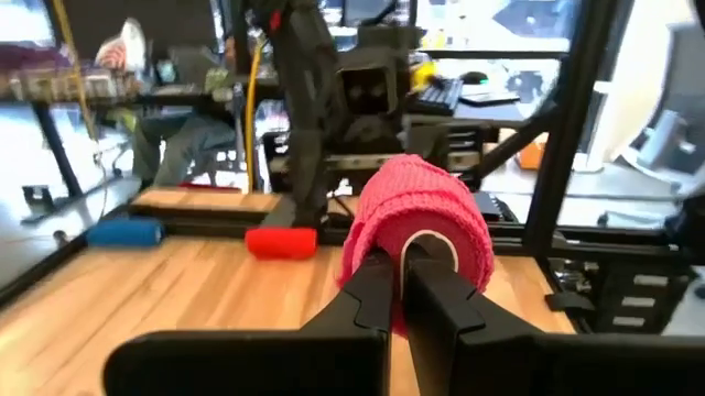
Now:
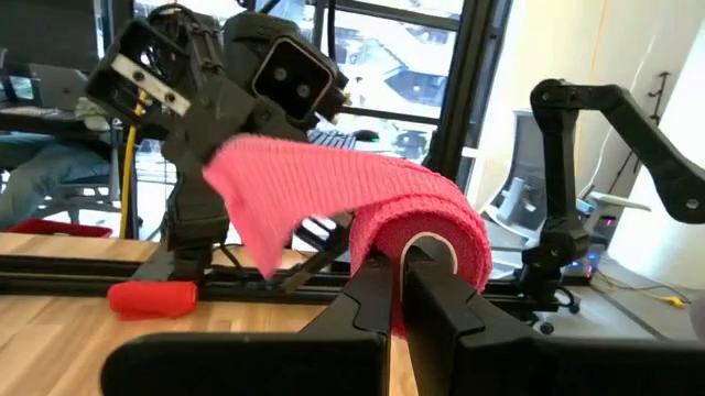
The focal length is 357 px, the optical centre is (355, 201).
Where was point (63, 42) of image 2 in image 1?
[190, 26]
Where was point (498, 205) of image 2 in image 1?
[639, 146]
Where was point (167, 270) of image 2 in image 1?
[290, 218]
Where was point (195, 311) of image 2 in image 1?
[316, 255]
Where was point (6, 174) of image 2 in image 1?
[163, 143]
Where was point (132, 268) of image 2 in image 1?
[262, 217]
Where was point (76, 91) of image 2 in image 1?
[204, 69]
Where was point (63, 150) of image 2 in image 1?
[200, 121]
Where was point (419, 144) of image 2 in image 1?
[533, 85]
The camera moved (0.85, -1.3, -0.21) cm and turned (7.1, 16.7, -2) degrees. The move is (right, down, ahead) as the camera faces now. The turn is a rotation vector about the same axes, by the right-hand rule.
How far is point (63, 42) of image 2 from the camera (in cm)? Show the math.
Match in image 1: (190, 26)
Lens distortion: small
Without the rotation = (190, 26) rotated by (-7.1, -16.7, 2) degrees = (62, 42)
Disparity in x = 62 - 63 = -1 px, too small to triangulate
Estimated depth ≈ 261.2 cm
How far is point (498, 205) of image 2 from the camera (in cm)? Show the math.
Match in image 1: (639, 146)
Lens distortion: small
Without the rotation = (639, 146) rotated by (-7.1, -16.7, 2) degrees = (497, 203)
Disparity in y = 203 - 205 = -2 px, too small to triangulate
Estimated depth ≈ 208.6 cm
